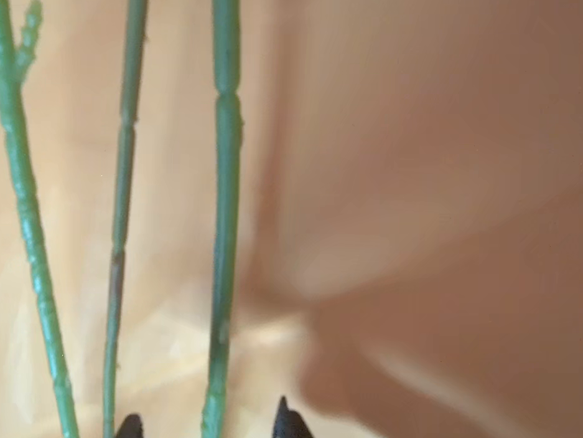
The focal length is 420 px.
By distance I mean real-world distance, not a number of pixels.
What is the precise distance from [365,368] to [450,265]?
0.030 metres

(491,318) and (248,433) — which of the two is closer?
(491,318)

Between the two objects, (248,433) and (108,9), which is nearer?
(108,9)

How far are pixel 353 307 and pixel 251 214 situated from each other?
0.030 metres

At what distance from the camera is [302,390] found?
10.9 cm

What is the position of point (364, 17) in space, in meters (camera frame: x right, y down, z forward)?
(0.013, -0.035, 0.080)

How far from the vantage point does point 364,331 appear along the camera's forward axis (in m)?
0.099

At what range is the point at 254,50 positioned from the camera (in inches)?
3.43

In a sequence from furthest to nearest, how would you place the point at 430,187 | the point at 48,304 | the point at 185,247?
1. the point at 48,304
2. the point at 185,247
3. the point at 430,187

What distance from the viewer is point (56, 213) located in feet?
0.385

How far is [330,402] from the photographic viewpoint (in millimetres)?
108

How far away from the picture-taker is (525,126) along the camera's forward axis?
0.260 ft

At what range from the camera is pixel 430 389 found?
99 millimetres

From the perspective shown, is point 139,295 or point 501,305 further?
point 139,295

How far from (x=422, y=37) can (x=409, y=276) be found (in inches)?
1.70

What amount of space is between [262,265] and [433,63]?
0.053 meters

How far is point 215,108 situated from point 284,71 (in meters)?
0.018

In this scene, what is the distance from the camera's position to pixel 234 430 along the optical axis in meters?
0.121

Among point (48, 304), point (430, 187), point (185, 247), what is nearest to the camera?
point (430, 187)

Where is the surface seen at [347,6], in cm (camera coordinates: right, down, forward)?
(1.0, -3.7, 8.0)

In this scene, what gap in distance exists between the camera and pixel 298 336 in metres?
0.105

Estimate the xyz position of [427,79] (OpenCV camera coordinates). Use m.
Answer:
(0.023, -0.024, 0.081)

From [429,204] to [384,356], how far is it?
34 millimetres
